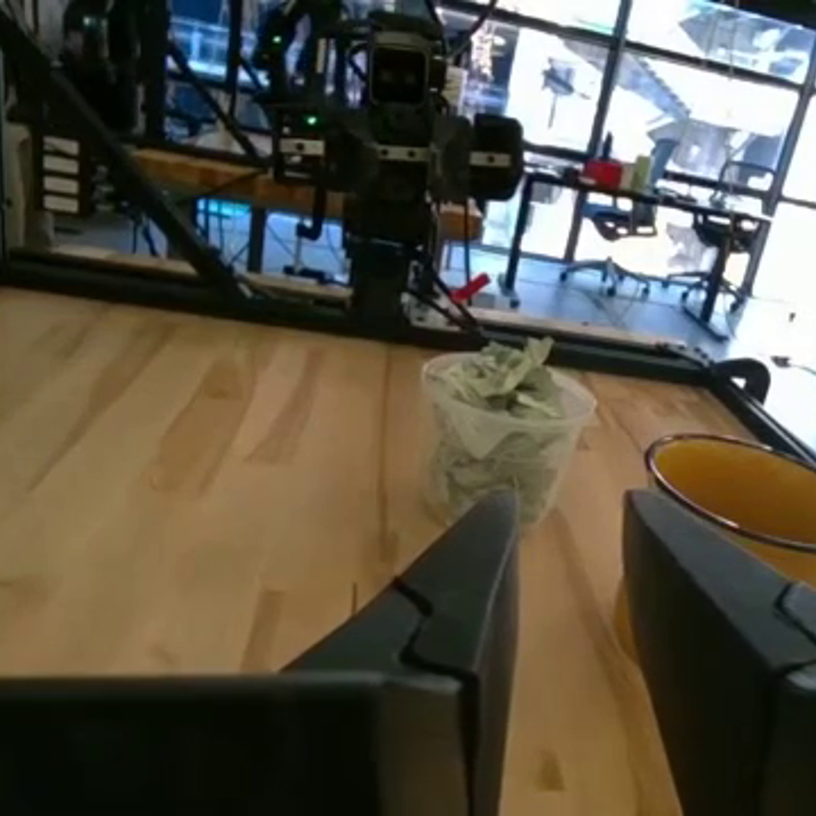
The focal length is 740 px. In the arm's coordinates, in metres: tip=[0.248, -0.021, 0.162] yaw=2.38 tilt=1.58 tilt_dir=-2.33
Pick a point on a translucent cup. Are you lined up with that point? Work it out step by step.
Translucent cup: pixel (499, 452)
Spot straight below the gripper: below the image
Gap right in the image ≈ -0.002 m
Gap up in the image ≈ 0.284 m
Image right, in the arm's axes = (cos(yaw), sin(yaw)) = (cos(2.38), sin(2.38)) = (-0.724, 0.690)
Image up, in the arm's axes = (-sin(yaw), cos(yaw)) = (-0.690, -0.724)
Move = gap right × image right + gap up × image up = -0.002 × (-0.724, 0.690) + 0.284 × (-0.690, -0.724) = (-0.195, -0.207) m
New position = tip + move = (0.248, -0.021) + (-0.195, -0.207) = (0.053, -0.228) m
Length of the move = √((-0.195)² + (-0.207)²) = 0.284 m
Lined up (within 0.02 m)? 0.284 ≥ 0.02, so no
